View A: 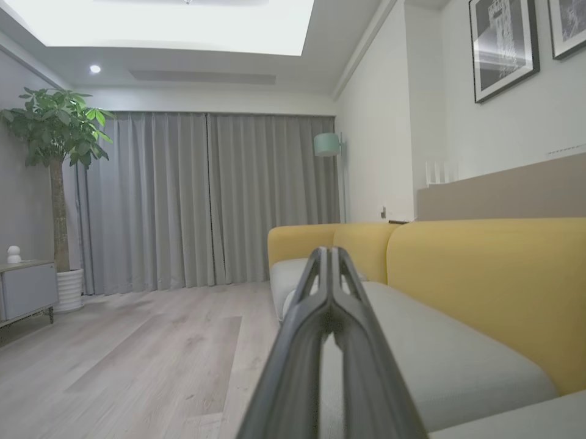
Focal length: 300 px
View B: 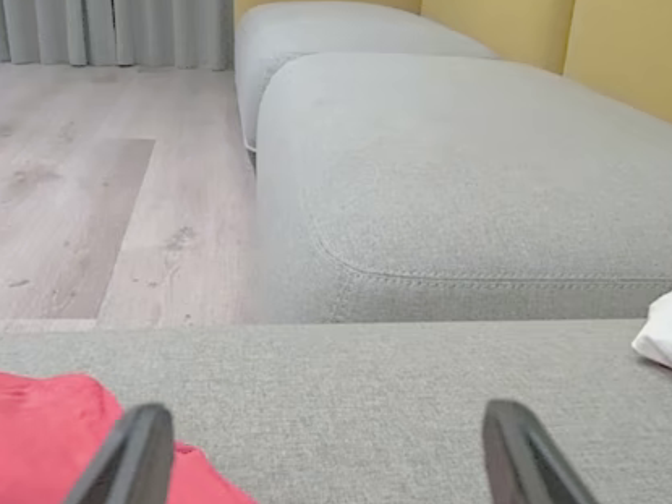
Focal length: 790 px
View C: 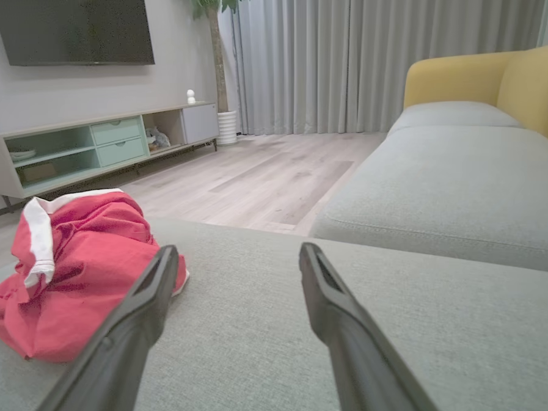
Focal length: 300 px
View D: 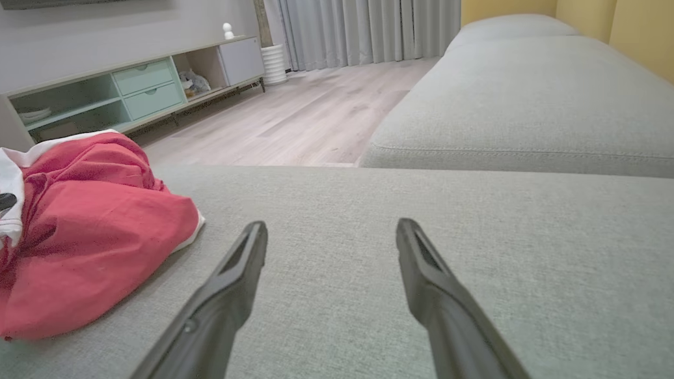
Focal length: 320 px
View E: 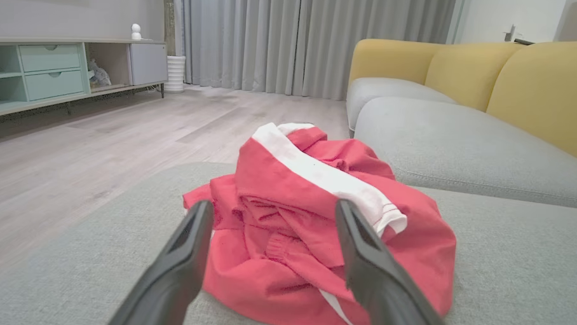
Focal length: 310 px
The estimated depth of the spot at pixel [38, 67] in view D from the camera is 6 ft.
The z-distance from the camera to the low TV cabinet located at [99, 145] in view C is 6 ft.
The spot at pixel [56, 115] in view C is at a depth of 6 ft.
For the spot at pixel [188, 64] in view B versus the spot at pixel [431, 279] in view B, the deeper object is the spot at pixel [188, 64] in view B.
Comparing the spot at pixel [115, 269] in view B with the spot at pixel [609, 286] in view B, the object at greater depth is the spot at pixel [115, 269] in view B.
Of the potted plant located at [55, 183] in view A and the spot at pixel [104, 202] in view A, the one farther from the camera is the spot at pixel [104, 202] in view A.
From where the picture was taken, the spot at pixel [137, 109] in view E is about 8 ft away.
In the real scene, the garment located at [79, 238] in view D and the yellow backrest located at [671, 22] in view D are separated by 4 ft, point to point.
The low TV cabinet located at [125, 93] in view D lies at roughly 6 ft from the camera.
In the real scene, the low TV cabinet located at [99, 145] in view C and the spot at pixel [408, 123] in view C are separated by 6 ft, point to point.
